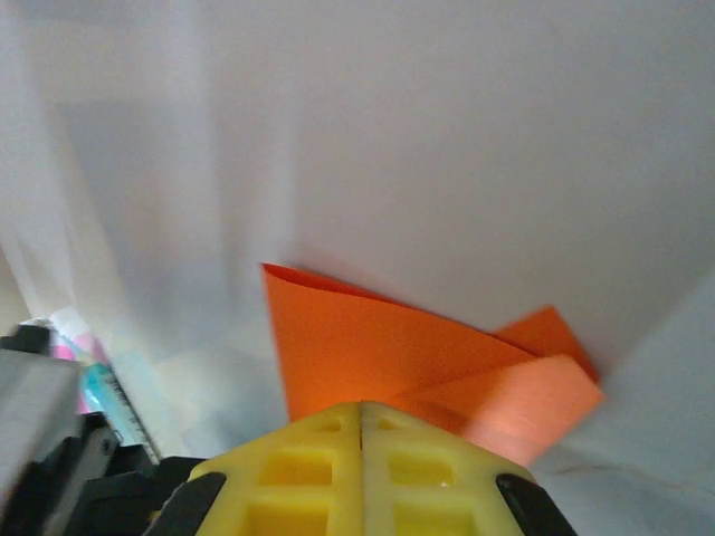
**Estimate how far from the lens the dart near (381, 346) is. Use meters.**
That's 0.104 m.

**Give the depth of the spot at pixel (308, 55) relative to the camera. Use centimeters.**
It's roughly 9.2 cm from the lens.

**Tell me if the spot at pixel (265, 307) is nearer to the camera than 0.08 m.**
Nope.

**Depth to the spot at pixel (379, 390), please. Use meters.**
Approximately 0.110 m.

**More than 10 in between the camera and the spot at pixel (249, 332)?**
Nope.

